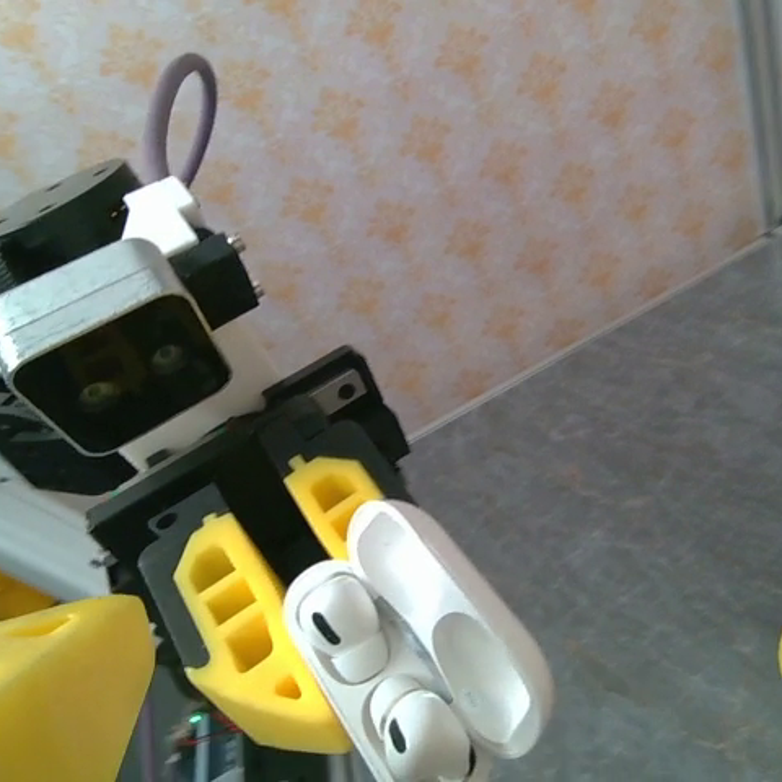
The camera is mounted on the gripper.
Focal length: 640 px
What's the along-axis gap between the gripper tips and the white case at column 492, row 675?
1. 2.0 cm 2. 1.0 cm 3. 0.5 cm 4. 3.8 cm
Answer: 1
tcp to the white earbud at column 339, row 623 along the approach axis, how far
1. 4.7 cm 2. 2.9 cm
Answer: 2
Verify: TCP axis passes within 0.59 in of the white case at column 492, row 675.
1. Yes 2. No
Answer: 2
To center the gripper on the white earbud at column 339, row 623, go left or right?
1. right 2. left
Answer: 2
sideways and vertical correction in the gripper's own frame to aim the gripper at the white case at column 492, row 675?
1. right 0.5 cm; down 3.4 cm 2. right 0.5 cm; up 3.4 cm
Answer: 1
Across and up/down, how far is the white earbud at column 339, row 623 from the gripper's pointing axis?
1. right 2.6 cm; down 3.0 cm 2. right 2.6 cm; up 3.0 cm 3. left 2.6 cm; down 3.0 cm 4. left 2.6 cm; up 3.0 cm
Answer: 3
